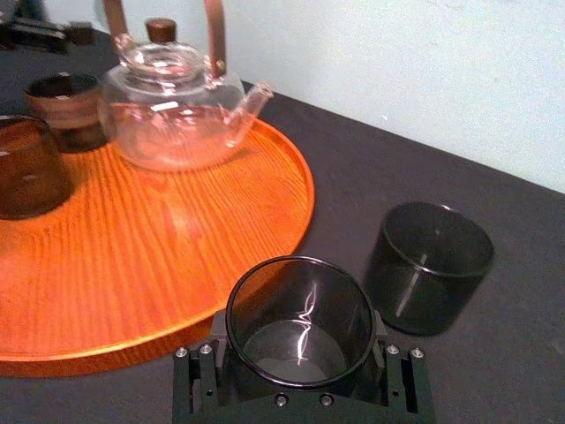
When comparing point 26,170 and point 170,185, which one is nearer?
point 26,170

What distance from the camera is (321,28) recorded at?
44.0 cm

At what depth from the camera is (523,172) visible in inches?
15.06

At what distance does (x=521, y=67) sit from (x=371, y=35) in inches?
6.39

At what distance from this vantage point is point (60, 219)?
282 mm

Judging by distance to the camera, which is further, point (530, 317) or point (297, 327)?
point (530, 317)

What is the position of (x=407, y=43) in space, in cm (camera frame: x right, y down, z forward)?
(13.8, -19.5, 38.7)

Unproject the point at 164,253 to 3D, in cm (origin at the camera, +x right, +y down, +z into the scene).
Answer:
(-9.0, 2.7, 26.1)

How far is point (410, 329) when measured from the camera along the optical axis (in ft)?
0.72

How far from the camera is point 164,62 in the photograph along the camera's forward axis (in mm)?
303

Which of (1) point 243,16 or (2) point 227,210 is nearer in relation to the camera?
(2) point 227,210

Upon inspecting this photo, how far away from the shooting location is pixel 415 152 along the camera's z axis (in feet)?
1.33

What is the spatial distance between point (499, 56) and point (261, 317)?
347mm

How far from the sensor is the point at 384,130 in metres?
0.44

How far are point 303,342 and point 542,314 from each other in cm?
17.6

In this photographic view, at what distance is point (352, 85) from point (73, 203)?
351mm

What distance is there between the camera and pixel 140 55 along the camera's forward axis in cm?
30.9

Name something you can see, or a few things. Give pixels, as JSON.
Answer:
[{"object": "glass", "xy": [300, 309]}]
